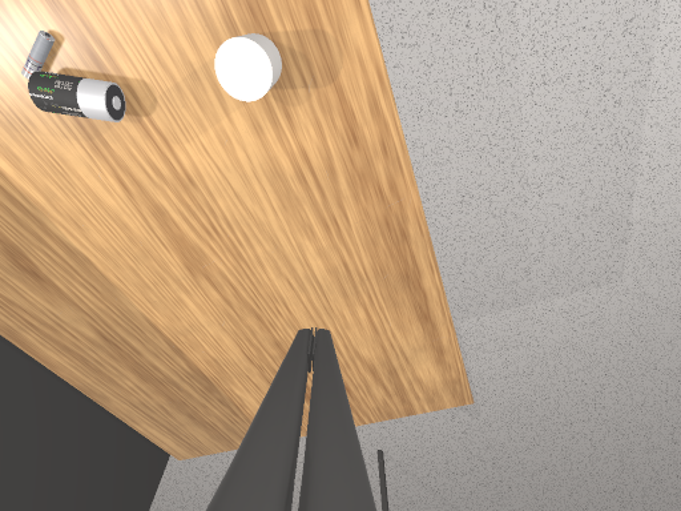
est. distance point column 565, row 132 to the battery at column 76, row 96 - 1.173 m
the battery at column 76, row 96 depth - 0.287 m
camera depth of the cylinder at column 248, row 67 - 0.258 m
